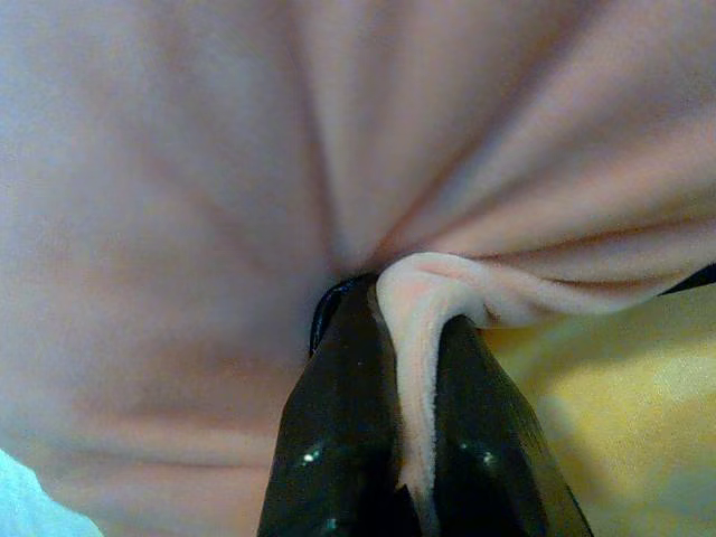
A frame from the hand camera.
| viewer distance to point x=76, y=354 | 0.08 m. |
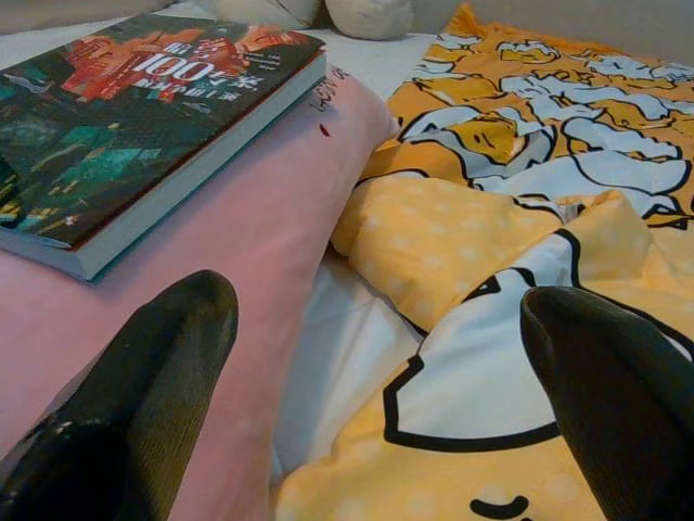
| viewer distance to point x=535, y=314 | 0.10 m. |
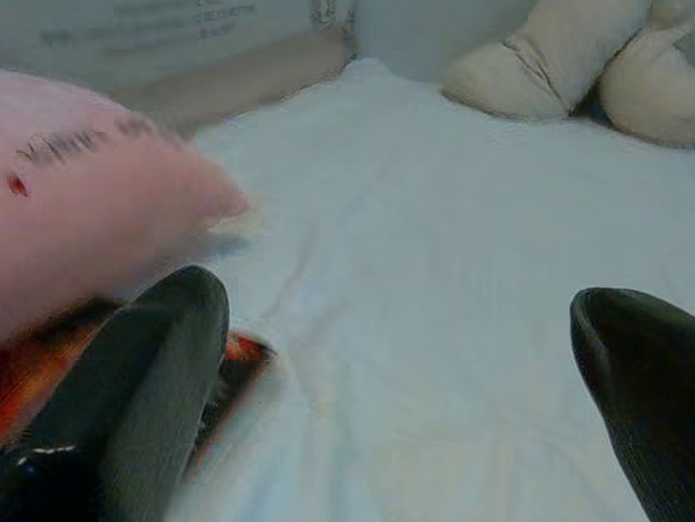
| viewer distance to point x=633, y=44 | 0.90 m. |
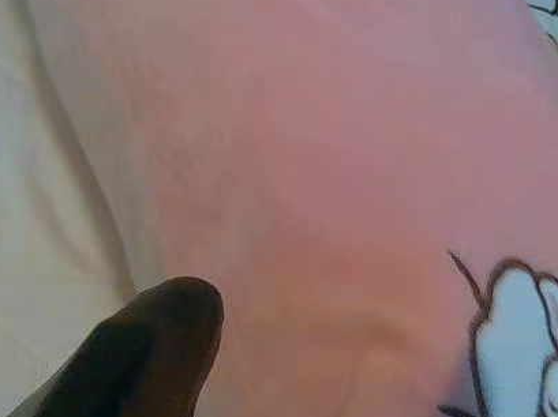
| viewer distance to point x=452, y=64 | 0.19 m. |
